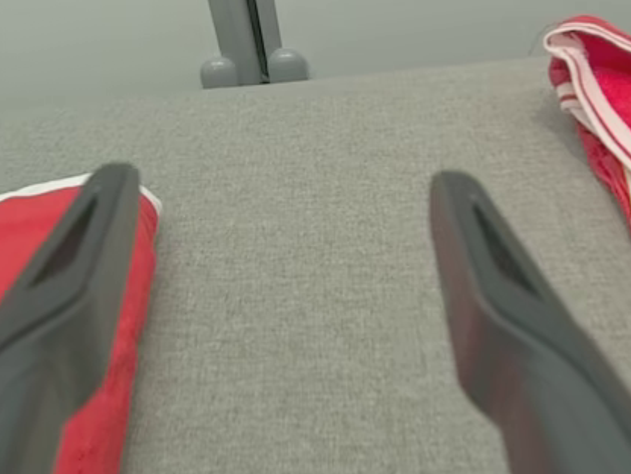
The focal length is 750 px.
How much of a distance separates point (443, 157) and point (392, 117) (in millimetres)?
49

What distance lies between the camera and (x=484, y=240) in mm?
93

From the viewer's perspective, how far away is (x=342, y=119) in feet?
1.305

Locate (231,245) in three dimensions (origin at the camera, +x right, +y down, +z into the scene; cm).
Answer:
(-3.7, 0.3, 31.9)

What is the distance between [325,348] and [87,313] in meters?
0.194

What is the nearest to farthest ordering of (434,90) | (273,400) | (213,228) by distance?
(273,400), (213,228), (434,90)

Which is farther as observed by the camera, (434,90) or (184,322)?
(434,90)

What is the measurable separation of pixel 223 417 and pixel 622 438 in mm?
199

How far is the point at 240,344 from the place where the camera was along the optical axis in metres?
0.276

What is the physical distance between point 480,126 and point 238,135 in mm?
127

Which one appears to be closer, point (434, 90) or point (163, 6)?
point (434, 90)

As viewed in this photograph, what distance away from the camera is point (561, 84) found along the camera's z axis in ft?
1.153

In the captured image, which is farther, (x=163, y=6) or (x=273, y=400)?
(x=163, y=6)

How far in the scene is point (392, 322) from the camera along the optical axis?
0.276 meters

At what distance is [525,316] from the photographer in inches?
3.23

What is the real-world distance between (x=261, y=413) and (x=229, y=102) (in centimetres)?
22.9

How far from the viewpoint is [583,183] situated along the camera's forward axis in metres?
0.323

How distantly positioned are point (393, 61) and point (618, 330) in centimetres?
50.5

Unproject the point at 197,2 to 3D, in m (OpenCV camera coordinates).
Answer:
(-0.114, -0.227, 0.688)

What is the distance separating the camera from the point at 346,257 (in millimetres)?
305

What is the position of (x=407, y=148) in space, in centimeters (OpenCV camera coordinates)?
(4.5, -4.5, 36.4)

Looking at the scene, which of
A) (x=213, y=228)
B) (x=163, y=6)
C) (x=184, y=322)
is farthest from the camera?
(x=163, y=6)

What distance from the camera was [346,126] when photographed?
388 millimetres
